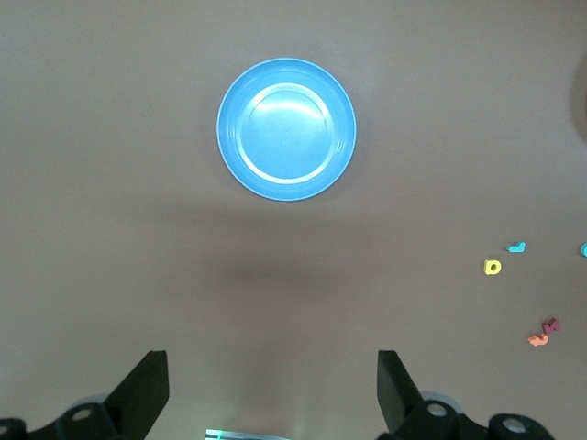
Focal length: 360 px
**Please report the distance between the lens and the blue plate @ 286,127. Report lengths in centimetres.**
52.1

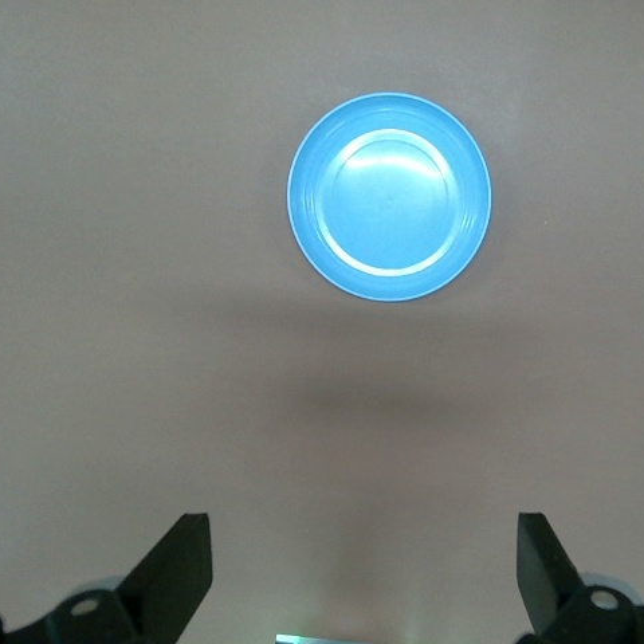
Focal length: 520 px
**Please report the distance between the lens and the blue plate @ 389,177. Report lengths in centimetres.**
51.7

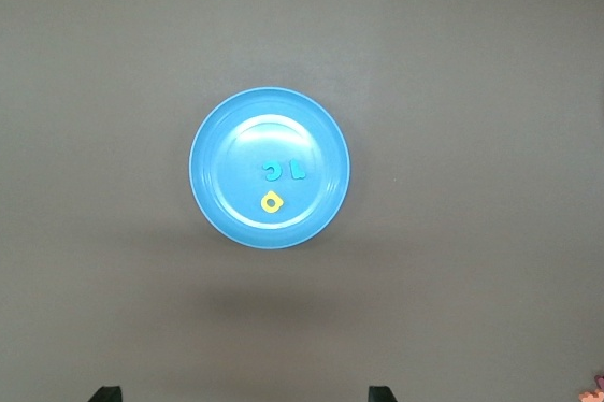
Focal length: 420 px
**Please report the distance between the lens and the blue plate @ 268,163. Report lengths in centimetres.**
52.8

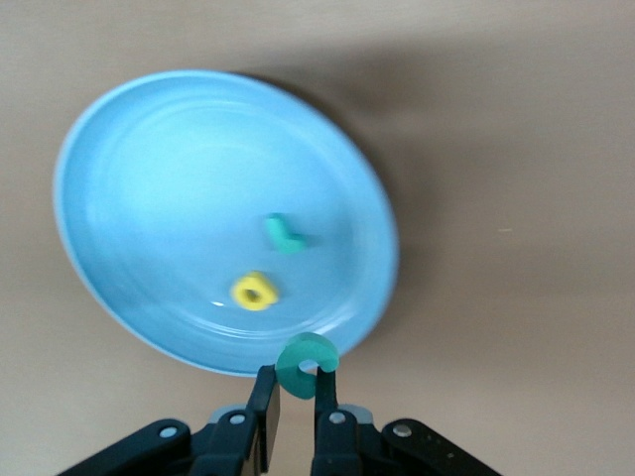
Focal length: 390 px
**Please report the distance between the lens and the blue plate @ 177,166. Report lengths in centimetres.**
22.1

